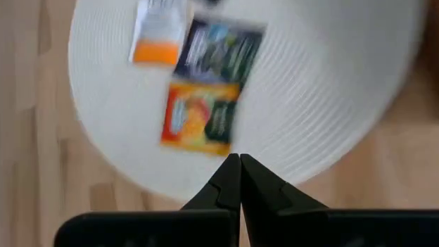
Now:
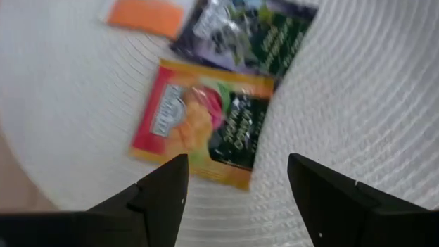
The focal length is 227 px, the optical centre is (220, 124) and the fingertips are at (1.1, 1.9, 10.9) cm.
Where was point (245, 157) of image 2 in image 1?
[224, 138]
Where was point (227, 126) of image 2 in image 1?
[213, 120]
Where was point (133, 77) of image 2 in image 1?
[155, 96]
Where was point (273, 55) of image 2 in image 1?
[237, 68]
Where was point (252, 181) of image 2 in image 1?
[230, 151]
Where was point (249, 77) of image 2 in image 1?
[223, 85]
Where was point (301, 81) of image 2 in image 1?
[256, 83]
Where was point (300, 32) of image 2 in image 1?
[254, 49]
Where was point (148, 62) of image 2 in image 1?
[163, 85]
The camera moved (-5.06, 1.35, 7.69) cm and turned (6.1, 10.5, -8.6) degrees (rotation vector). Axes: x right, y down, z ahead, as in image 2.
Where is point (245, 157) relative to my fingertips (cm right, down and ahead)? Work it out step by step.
Match in image 1: (224, 138)
Lens distortion: small
Corrected for the turn = (224, 138) rotated by (-6.1, -10.5, 8.6) degrees = (178, 160)
Parallax in x = 178 - 245 = -67 px
Pixels from centre = 178 - 220 = -42 px
Depth = (focal length * move right - pixels from centre * move ahead) / parallax = (227 * (-5.06) - (-42) * 7.69) / (-67) = (-1148.62 - (-322.98)) / (-67) = -825.64 / (-67) = 12.3 cm
Right of the camera = (x - centre x) * depth / focal length = (245 - 220) * 12.3 / 227 = 1.4 cm
Down from the camera = (y - centre y) * depth / focal length = (157 - 124) * 12.3 / 227 = 1.8 cm
Offset = (right, down, depth) - fingertips = (1.4, 1.8, 12.3) - (1.1, 1.9, 10.9) = (0.3, -0.1, 1.4) cm
If I closed now, would that point be between the fingertips? maybe
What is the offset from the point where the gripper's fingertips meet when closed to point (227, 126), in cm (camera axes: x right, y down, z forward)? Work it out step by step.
Match in image 1: (213, 120)
Lens distortion: small
Corrected for the turn = (213, 120) rotated by (-6.1, -10.5, 8.6) degrees = (170, 140)
Parallax in x = 170 - 227 = -57 px
Pixels from centre = 170 - 220 = -50 px
Depth = (focal length * move right - pixels from centre * move ahead) / parallax = (227 * (-5.06) - (-50) * 7.69) / (-57) = (-1148.62 - (-384.5)) / (-57) = -764.12 / (-57) = 13.4 cm
Right of the camera = (x - centre x) * depth / focal length = (227 - 220) * 13.4 / 227 = 0.4 cm
Down from the camera = (y - centre y) * depth / focal length = (126 - 124) * 13.4 / 227 = 0.1 cm
Offset = (right, down, depth) - fingertips = (0.4, 0.1, 13.4) - (1.1, 1.9, 10.9) = (-0.7, -1.8, 2.5) cm
If I closed now, would that point be between the fingertips? no
